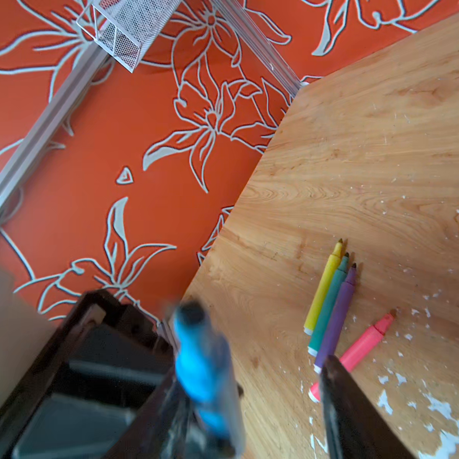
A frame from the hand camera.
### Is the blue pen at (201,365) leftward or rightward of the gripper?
left

